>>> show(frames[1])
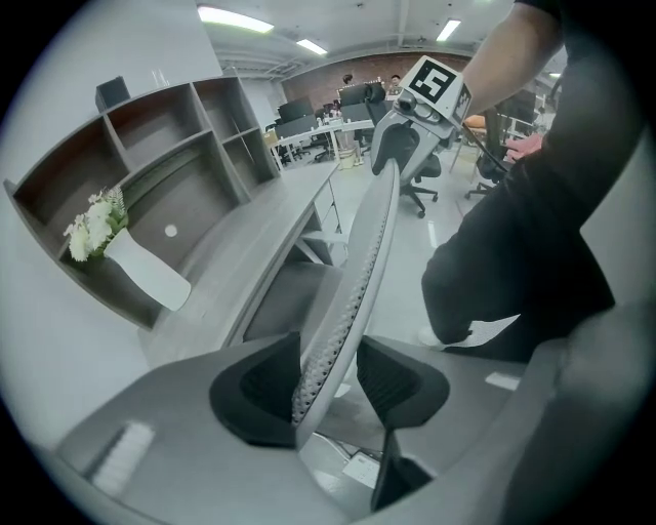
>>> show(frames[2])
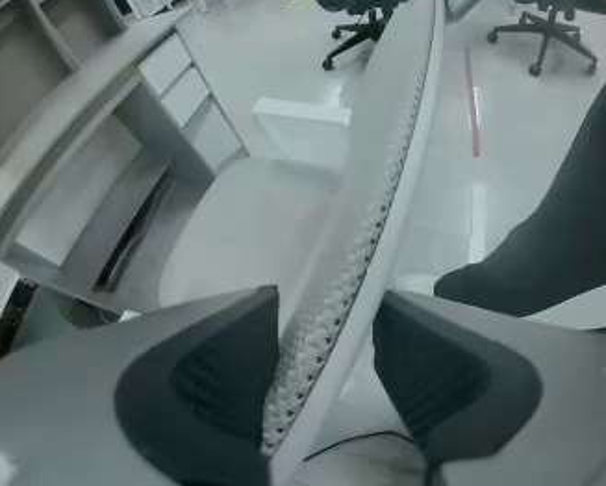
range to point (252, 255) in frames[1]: 0.380 metres
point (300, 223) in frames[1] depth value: 0.530 metres
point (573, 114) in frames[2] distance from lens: 0.919 metres
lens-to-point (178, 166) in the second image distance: 1.213 metres
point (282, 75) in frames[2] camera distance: 1.578 metres
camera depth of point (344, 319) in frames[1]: 0.090 metres
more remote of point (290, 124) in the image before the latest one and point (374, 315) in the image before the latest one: point (290, 124) in the image before the latest one
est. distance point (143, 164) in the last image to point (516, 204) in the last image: 1.525 metres
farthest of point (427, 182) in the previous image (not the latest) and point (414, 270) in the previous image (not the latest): point (427, 182) in the previous image (not the latest)
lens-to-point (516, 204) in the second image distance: 0.905 metres
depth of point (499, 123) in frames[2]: 1.034 metres
